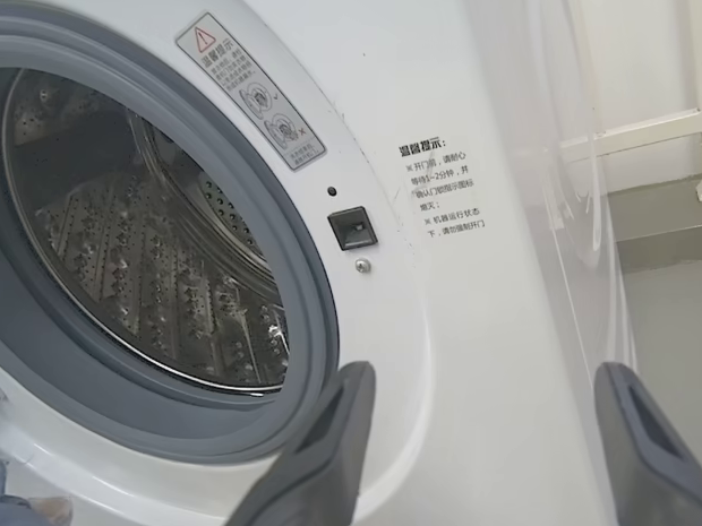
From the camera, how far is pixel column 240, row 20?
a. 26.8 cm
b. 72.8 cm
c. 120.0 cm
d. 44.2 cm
a
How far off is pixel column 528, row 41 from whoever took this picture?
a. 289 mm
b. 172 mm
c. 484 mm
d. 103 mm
a
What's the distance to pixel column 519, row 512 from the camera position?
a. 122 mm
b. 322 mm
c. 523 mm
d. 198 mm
b
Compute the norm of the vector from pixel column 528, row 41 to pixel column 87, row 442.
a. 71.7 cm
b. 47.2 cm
b
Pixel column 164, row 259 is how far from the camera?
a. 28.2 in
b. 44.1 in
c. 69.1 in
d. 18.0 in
a
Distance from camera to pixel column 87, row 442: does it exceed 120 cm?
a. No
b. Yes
a
